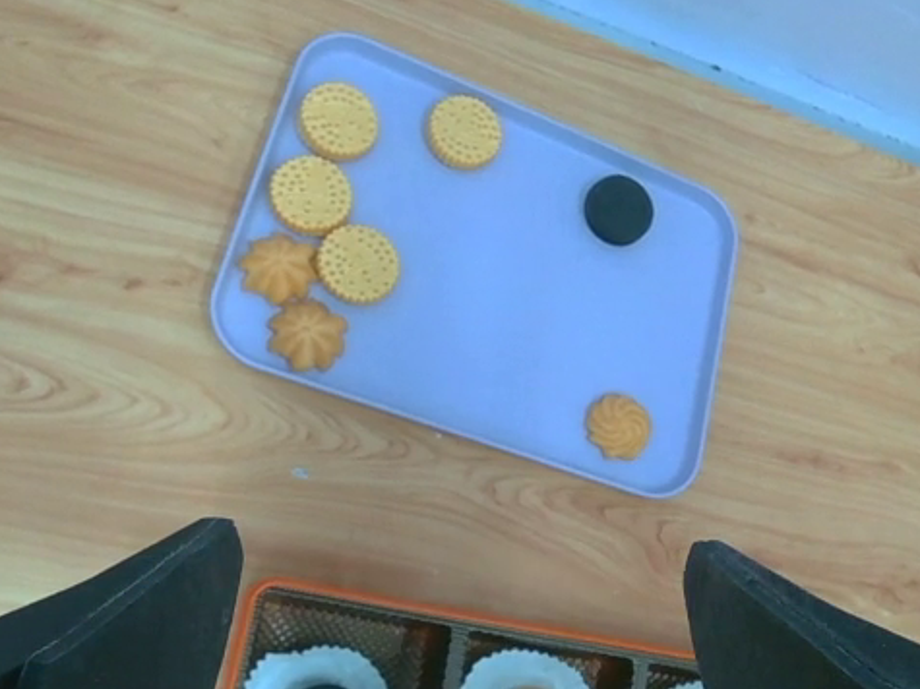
camera to the lilac tray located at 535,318 distance pls
(Unit: metres) Answer in a sentence.
Seen from the camera, the lilac tray lies at a depth of 0.518 m.
In gripper-forward terms, how far away is the swirl cookie located at 614,419 from the tips, in metres? Answer in a sentence.
The approach depth from the fingertips to the swirl cookie located at 614,419 is about 0.260 m.
how far left or right do the fingers have to go to be in line with the swirl cookie located at 614,419
(Unit: metres) Answer in a sentence.
Lining my fingers up with the swirl cookie located at 614,419 takes a sideways move of 0.089 m right.
In the photo, does the lilac tray appear to the left of the hand?
Nope
